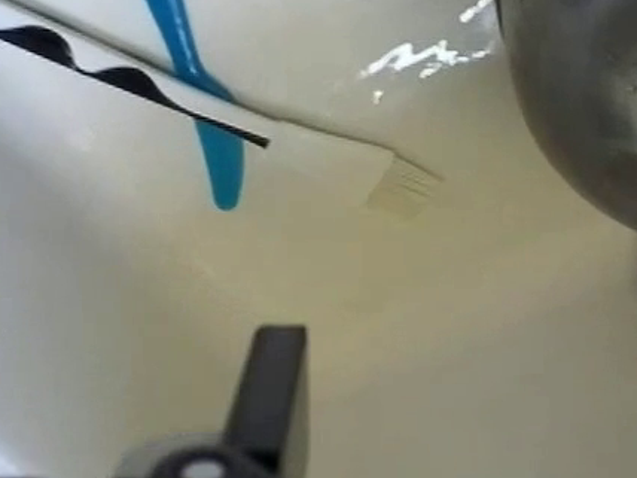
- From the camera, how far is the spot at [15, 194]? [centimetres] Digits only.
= 52.3
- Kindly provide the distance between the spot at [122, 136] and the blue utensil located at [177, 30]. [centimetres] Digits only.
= 6.5
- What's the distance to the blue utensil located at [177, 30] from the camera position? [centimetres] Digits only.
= 50.2
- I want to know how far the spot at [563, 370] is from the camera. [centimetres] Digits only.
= 56.0
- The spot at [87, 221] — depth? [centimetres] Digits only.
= 55.4
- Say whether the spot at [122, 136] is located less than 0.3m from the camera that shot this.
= No
